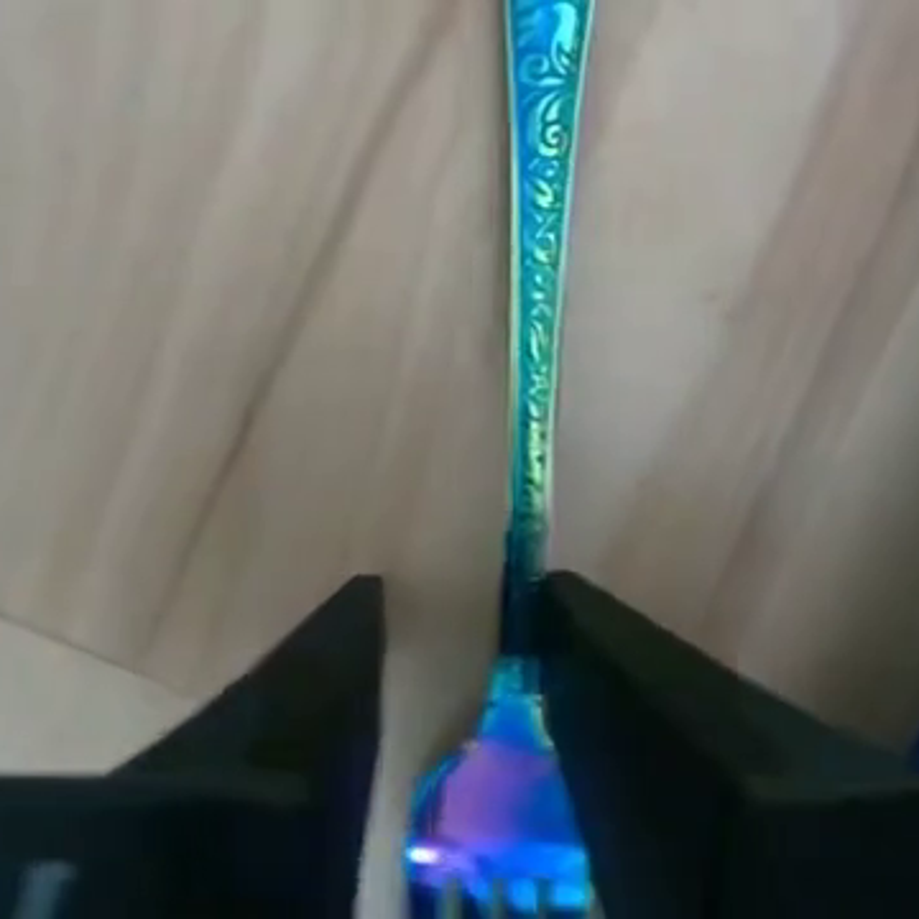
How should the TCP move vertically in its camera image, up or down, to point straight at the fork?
Down.
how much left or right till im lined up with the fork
0.4 centimeters to the right.
